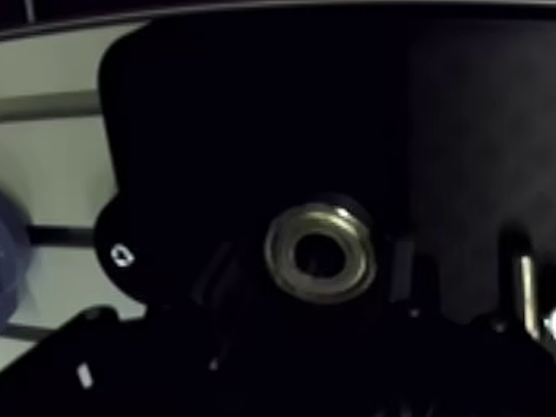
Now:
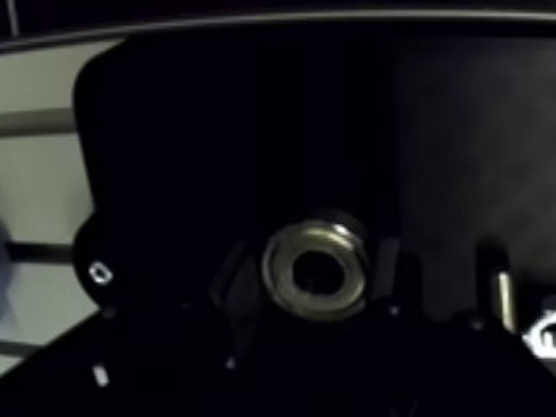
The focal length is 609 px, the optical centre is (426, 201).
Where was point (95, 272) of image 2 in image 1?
[117, 255]
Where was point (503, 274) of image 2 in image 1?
[525, 257]
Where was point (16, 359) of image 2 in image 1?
[30, 344]
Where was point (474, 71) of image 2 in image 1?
[498, 55]
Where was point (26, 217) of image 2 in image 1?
[47, 200]
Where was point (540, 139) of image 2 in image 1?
out of view
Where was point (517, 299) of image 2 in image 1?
[538, 283]
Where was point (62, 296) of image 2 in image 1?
[82, 279]
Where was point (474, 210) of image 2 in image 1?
[497, 194]
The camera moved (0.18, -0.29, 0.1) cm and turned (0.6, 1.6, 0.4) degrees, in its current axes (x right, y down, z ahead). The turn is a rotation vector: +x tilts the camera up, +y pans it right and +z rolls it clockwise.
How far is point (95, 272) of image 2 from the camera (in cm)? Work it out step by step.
Match in image 1: (117, 255)
Lens distortion: too large to triangulate
Depth ≈ 18.0 cm
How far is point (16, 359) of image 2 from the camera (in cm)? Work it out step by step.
Match in image 1: (30, 344)
Lens distortion: too large to triangulate
Depth ≈ 21.5 cm
